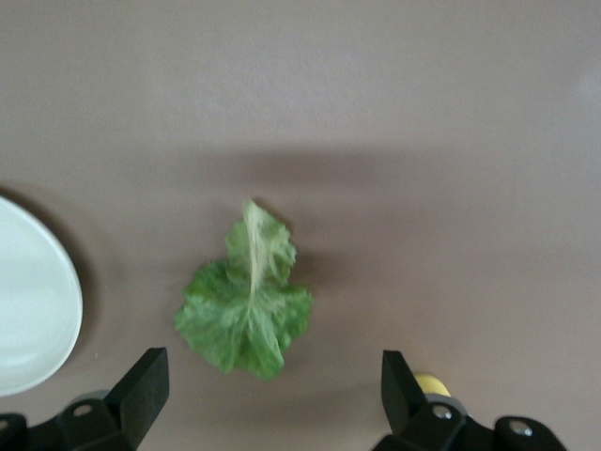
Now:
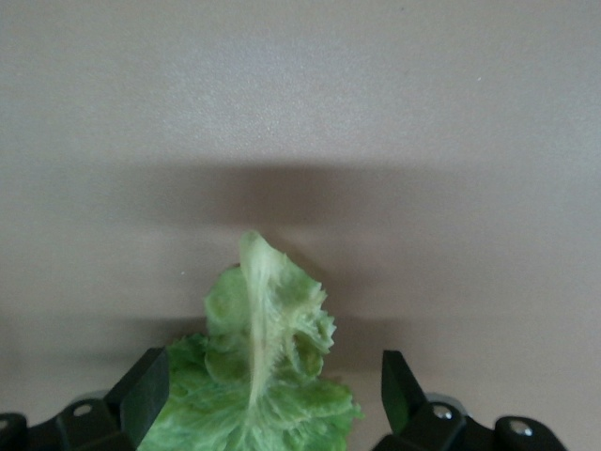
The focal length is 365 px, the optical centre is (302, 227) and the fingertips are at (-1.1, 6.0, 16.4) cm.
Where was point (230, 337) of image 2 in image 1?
[239, 258]
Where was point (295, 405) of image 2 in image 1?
[275, 293]
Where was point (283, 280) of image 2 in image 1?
[265, 224]
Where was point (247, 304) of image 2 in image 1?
[247, 238]
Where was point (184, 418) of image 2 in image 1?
[216, 303]
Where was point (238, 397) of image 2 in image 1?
[244, 291]
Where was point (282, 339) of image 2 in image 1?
[267, 258]
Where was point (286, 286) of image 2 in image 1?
[267, 227]
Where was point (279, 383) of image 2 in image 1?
[266, 282]
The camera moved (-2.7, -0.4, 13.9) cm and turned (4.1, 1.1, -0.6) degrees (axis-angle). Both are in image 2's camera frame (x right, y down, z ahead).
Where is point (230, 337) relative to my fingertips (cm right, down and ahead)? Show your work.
Match in image 1: (239, 258)
Lens distortion: small
With the camera's turn undone = (239, 258) rotated by (-4.1, -1.1, 0.6) degrees = (231, 284)
Shift in y = 284 - 337 = -53 px
Pixels from centre = 284 - 227 = 57 px
Depth = (focal length * move down - pixels from centre * move ahead) / shift = (365 * (-0.4) - 57 * 13.9) / (-53) = (-146 - 792.3) / (-53) = -938.3 / (-53) = 17.7 cm
Right of the camera = (x - centre x) * depth / focal length = (230 - 302) * 17.7 / 365 = -3.5 cm
Down from the camera = (y - centre y) * depth / focal length = (337 - 227) * 17.7 / 365 = 5.3 cm
Offset = (right, down, depth) - fingertips = (-3.5, 5.3, 17.7) - (-1.1, 6.0, 16.4) = (-2.4, -0.7, 1.3) cm
Would closing now pinch that exact spot? maybe
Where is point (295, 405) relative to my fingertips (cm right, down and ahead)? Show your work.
Match in image 1: (275, 293)
Lens distortion: small
With the camera's turn undone = (275, 293) rotated by (-4.1, -1.1, 0.6) degrees = (267, 320)
Shift in y = 320 - 405 = -85 px
Pixels from centre = 320 - 227 = 93 px
Depth = (focal length * move down - pixels from centre * move ahead) / shift = (365 * (-0.4) - 93 * 13.9) / (-85) = (-146 - 1292.7) / (-85) = -1438.7 / (-85) = 16.9 cm
Right of the camera = (x - centre x) * depth / focal length = (295 - 302) * 16.9 / 365 = -0.3 cm
Down from the camera = (y - centre y) * depth / focal length = (405 - 227) * 16.9 / 365 = 8.2 cm
Offset = (right, down, depth) - fingertips = (-0.3, 8.2, 16.9) - (-1.1, 6.0, 16.4) = (0.8, 2.2, 0.5) cm
Would closing now pinch that exact spot? no
